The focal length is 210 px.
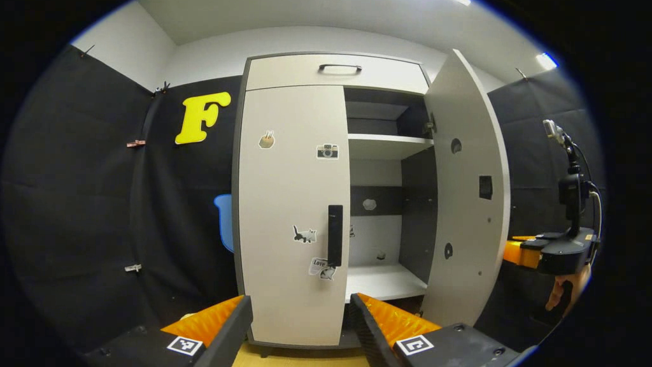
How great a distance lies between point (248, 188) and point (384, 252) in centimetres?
55.3

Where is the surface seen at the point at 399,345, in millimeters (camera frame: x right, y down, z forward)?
(37, 79, 59)

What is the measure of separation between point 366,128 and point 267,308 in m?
0.765

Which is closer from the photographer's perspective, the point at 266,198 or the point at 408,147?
the point at 266,198

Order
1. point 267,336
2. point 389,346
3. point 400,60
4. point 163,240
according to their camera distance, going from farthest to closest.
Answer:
1. point 163,240
2. point 400,60
3. point 267,336
4. point 389,346

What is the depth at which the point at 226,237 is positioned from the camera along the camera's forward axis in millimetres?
789

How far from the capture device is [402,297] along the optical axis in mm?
425

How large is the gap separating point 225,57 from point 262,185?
117.4 cm

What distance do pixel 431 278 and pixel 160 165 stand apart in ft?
4.005

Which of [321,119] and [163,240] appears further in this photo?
[163,240]

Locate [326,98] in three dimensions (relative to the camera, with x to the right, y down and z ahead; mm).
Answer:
(7, -240, 466)

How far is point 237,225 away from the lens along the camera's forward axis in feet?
1.376

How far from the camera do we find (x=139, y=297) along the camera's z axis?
1.767 feet

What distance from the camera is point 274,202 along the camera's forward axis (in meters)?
0.430

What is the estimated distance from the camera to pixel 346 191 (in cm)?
44.0

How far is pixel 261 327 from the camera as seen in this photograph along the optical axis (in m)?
0.402

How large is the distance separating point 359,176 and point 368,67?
0.421 m

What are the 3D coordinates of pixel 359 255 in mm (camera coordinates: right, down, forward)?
(128, 294, 692)

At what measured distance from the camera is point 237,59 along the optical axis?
95.0 centimetres

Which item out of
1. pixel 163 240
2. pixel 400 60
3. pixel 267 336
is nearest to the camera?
pixel 267 336

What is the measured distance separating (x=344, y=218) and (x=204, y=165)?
72.3cm

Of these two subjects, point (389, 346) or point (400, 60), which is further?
point (400, 60)

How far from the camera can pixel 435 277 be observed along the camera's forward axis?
0.410 metres
